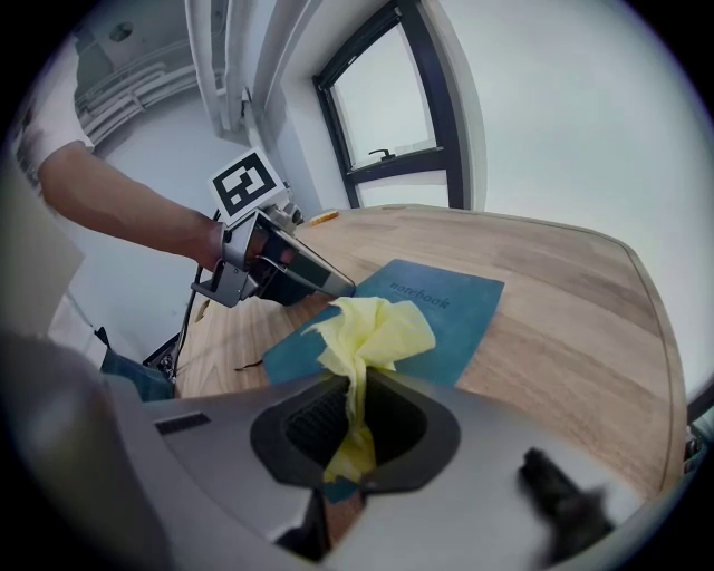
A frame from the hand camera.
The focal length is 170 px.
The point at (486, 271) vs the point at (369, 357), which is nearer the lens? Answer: The point at (369, 357)
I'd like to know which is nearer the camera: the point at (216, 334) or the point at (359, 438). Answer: The point at (359, 438)
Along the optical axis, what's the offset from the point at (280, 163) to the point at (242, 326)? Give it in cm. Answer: About -128.1 cm
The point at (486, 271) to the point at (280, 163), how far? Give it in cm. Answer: About 214.3 cm
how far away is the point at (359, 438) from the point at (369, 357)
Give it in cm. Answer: About 5.7 cm
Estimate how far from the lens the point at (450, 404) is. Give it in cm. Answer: About 5.4 cm
